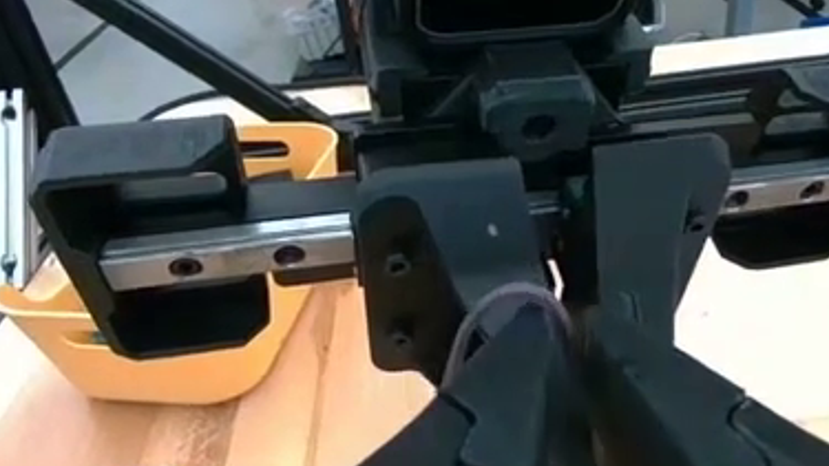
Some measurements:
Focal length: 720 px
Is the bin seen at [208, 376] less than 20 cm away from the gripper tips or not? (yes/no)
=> No.
